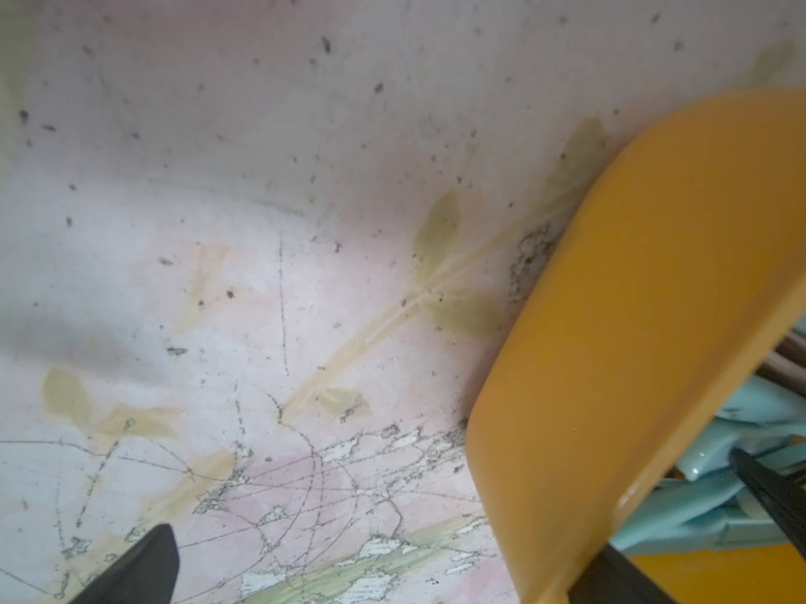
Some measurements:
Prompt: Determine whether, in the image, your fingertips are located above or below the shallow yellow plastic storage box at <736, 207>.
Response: Below.

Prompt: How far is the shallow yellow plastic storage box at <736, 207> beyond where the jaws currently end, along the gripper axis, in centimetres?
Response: Roughly 0.7 cm.

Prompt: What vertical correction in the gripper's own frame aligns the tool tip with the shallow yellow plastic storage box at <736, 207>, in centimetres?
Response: 7.4 cm up.

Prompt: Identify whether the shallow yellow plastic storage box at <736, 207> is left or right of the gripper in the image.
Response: right

